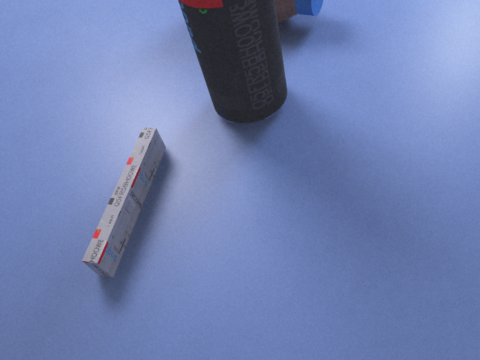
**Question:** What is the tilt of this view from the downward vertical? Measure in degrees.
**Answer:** 38

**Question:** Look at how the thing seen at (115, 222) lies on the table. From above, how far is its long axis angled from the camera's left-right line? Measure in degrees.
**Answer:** 77

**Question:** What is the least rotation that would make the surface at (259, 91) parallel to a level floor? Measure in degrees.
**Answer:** 90

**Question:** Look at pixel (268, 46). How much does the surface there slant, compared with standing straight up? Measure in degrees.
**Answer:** 0

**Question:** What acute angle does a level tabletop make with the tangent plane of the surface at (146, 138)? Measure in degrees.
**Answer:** 1

